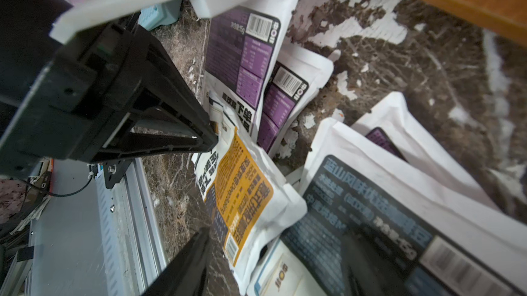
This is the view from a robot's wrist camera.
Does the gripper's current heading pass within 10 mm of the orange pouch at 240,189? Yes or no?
no
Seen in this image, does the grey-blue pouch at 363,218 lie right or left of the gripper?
right
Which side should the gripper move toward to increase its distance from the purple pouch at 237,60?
right
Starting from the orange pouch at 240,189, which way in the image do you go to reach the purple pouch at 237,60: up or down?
up
